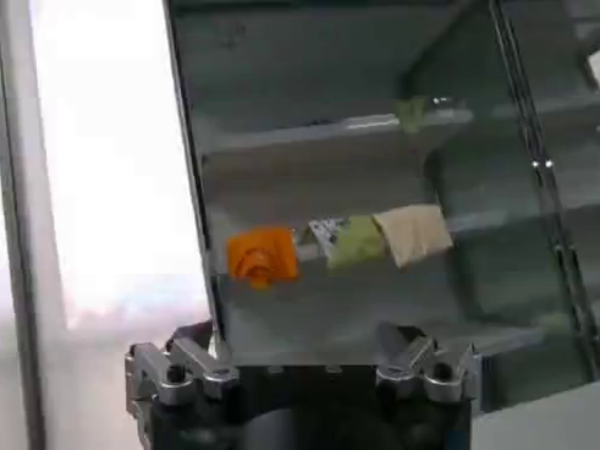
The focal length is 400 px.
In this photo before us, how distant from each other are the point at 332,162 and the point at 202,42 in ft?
1.998

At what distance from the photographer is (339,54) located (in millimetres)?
1541

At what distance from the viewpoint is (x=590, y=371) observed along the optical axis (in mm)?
1116

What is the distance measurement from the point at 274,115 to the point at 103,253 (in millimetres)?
846

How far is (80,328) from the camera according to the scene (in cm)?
145.4

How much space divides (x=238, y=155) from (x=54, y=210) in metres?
0.847

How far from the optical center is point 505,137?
1.363 metres

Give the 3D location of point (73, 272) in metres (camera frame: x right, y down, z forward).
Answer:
(-0.868, 0.180, 1.484)

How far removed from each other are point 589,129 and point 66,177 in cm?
221.6

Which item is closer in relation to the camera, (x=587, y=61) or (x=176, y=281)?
(x=176, y=281)

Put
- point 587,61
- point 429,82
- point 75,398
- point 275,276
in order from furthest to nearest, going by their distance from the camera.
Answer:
point 587,61 > point 429,82 > point 75,398 > point 275,276

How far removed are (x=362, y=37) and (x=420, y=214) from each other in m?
0.749

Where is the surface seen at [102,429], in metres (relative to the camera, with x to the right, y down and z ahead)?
(-0.724, 0.748, 1.409)

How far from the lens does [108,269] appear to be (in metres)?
1.502

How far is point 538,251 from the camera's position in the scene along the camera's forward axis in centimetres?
133.9

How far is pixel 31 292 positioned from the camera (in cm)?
143.7

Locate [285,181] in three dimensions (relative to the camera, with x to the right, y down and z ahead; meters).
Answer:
(-0.057, -0.162, 1.513)

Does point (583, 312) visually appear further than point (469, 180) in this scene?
No

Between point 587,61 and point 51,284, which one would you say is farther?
point 587,61

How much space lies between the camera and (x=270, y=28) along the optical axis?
4.598 ft

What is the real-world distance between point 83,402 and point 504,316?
155.0cm

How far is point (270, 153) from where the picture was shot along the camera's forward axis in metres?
1.223

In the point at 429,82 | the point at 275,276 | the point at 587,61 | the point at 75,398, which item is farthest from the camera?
the point at 587,61
